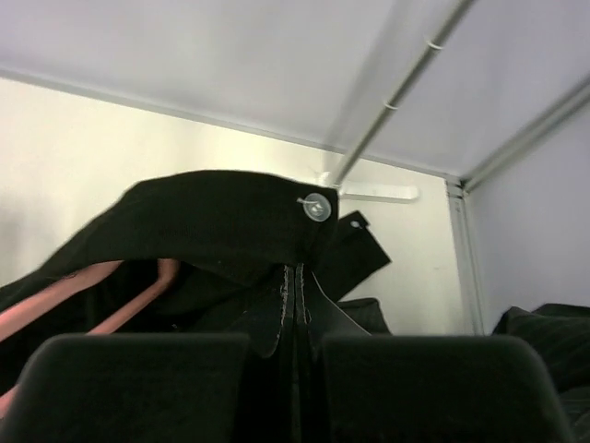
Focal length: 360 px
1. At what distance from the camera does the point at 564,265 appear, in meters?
0.574 m
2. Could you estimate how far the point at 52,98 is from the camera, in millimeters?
626 mm
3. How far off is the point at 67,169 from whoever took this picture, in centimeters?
57.7 cm
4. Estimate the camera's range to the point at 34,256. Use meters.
0.508 m
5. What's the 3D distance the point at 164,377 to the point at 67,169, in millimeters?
662 mm
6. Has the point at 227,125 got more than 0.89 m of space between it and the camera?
no
